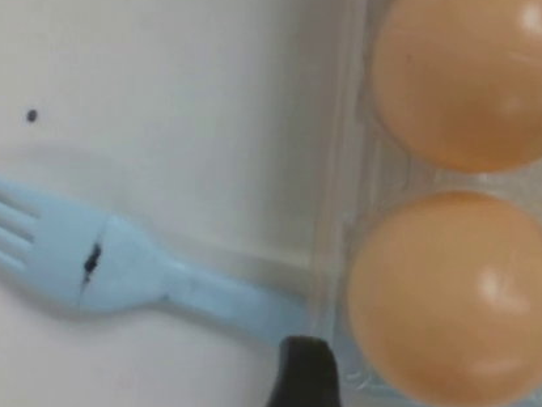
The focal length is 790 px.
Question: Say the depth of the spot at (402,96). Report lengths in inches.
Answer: Around 5.9 in.

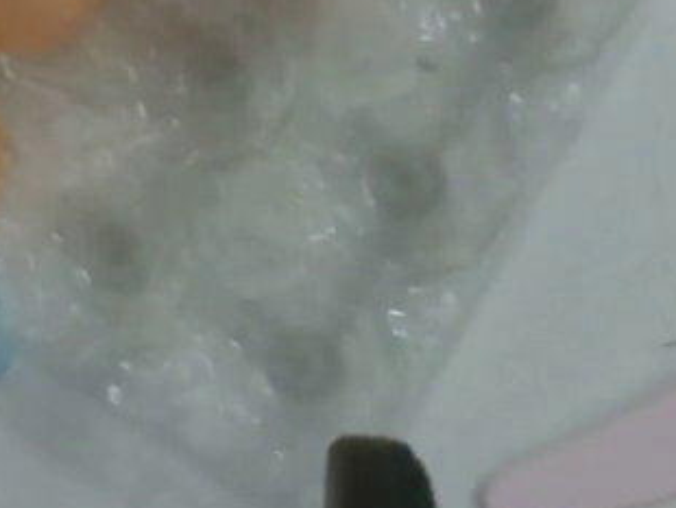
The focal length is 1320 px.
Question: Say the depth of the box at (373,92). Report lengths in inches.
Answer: Around 11.7 in.

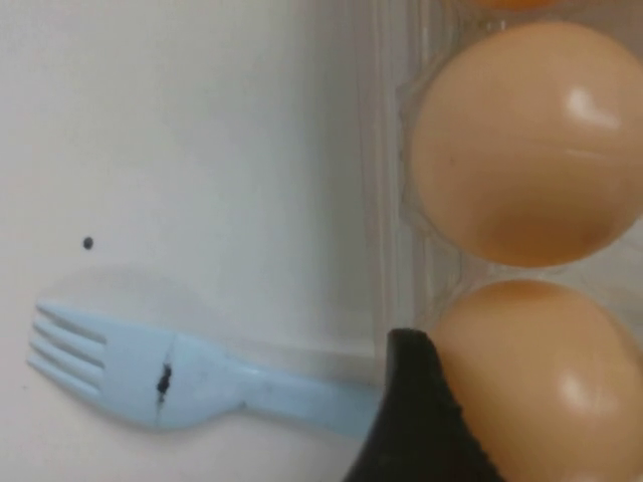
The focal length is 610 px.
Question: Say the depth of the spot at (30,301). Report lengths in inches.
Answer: Around 6.2 in.

